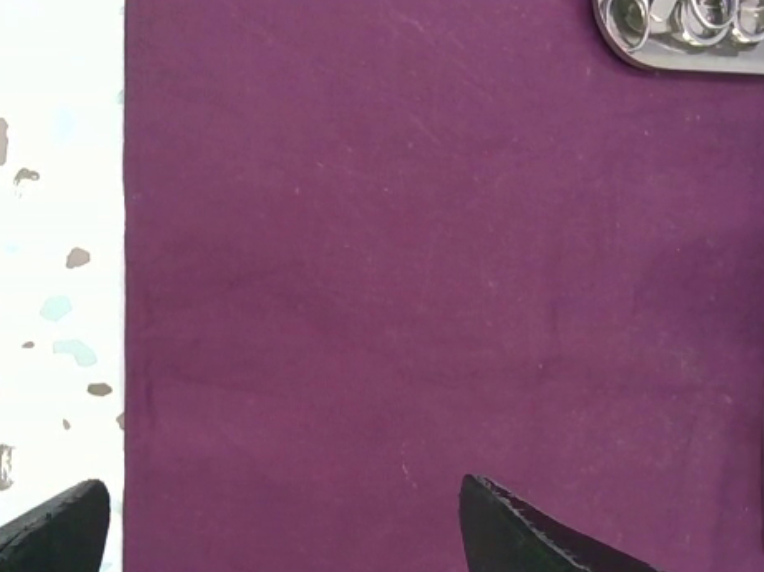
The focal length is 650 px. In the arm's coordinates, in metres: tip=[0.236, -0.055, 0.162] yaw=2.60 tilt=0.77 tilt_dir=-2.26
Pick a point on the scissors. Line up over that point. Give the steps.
Scissors: pixel (698, 5)
Spot straight below the gripper: (251, 406)
Gap right in the picture ≈ 0.216 m
Gap up in the picture ≈ 0.190 m
Picture right, in the arm's axes = (cos(yaw), sin(yaw)) = (cos(2.60), sin(2.60)) = (-0.857, 0.516)
Picture up, in the arm's axes = (-sin(yaw), cos(yaw)) = (-0.516, -0.857)
Move = gap right × picture right + gap up × picture up = 0.216 × (-0.857, 0.516) + 0.190 × (-0.516, -0.857) = (-0.283, -0.051) m
Goal = tip + move = (0.236, -0.055) + (-0.283, -0.051) = (-0.047, -0.106) m
Distance to move = √((-0.283)² + (-0.051)²) = 0.288 m
Already lined up (within 0.02 m)? 0.288 ≥ 0.02, so no
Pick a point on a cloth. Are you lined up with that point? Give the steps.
Cloth: pixel (444, 242)
Spot straight below the gripper: (251, 406)
Gap right in the picture ≈ 0.090 m
Gap up in the picture ≈ 0.075 m
Picture right, in the arm's axes = (cos(yaw), sin(yaw)) = (cos(2.60), sin(2.60)) = (-0.857, 0.516)
Picture up, in the arm's axes = (-sin(yaw), cos(yaw)) = (-0.516, -0.857)
Move = gap right × picture right + gap up × picture up = 0.090 × (-0.857, 0.516) + 0.075 × (-0.516, -0.857) = (-0.116, -0.018) m
Goal = tip + move = (0.236, -0.055) + (-0.116, -0.018) = (0.120, -0.073) m
Distance to move = √((-0.116)² + (-0.018)²) = 0.117 m
Lined up (within 0.02 m)? 0.117 ≥ 0.02, so no
